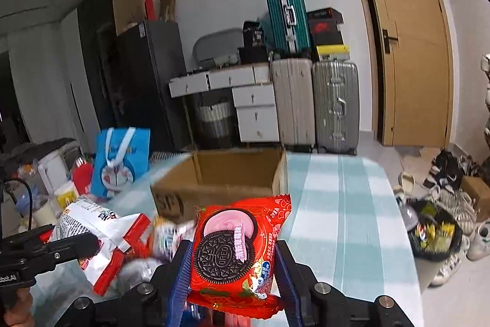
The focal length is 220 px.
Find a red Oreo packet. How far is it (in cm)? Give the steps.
Pixel: (233, 247)
Endpoints: (193, 249), (273, 256)
Apparent span = √((273 − 193)² + (256 − 249)²) = 80 px
Actual span ≈ 4.0 cm
Depth = focal length × actual span ÷ apparent span = 220 × 4.0 ÷ 80 = 11.0 cm
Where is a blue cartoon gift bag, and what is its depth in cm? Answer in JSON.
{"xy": [121, 161], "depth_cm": 69.9}
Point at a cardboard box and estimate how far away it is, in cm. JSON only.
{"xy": [211, 177], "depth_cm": 48.6}
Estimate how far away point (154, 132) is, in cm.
229.1
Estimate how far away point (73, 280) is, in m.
0.32
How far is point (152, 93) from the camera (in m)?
2.03
